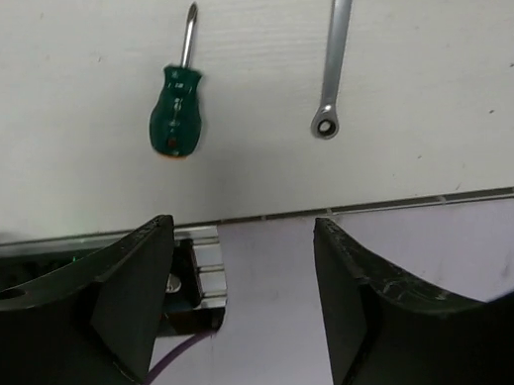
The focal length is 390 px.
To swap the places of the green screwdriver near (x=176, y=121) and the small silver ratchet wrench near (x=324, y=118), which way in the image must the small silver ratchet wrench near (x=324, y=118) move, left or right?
left

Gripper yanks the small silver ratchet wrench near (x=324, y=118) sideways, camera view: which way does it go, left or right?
left

